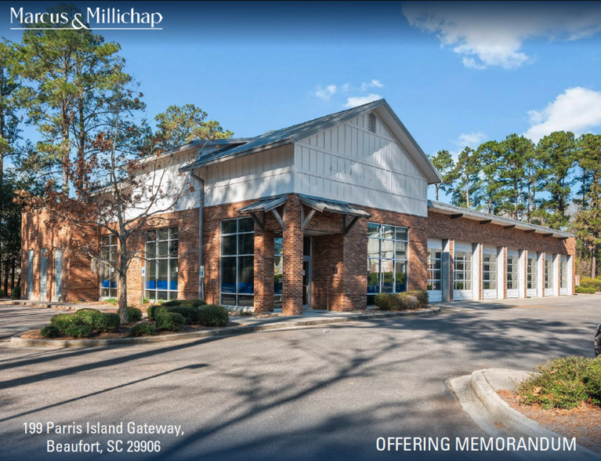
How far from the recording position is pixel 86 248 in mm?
14984

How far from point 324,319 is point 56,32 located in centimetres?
2880

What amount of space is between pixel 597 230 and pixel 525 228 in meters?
23.5

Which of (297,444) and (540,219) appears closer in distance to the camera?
(297,444)

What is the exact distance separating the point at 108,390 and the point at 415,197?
19.5 meters

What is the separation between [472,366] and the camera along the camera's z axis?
909cm

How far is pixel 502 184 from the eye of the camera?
2334 inches

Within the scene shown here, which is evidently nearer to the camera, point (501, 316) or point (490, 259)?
point (501, 316)

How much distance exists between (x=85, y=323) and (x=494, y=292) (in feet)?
89.4

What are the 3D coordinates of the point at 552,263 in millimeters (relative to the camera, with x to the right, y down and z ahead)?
(20904, 2703, 41000)

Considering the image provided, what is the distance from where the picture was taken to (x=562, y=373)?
6.29 metres

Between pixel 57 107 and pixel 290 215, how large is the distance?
26038mm

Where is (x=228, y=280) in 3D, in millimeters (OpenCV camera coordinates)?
(-3057, 2110, 20922)

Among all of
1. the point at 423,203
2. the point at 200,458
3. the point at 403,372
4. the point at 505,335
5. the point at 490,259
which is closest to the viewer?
the point at 200,458

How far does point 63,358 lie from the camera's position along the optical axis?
10.2m

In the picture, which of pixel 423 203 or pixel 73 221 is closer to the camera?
pixel 73 221

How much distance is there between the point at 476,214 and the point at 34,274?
27.9 metres

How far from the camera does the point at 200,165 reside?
19.9m

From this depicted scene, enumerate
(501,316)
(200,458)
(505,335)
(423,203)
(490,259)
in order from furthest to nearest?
1. (490,259)
2. (423,203)
3. (501,316)
4. (505,335)
5. (200,458)

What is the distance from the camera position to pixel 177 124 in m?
42.3

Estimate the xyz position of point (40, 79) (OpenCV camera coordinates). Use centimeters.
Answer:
(-1831, -1062, 3472)

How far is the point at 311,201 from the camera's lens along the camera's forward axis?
18047 mm

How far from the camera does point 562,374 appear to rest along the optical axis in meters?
6.28
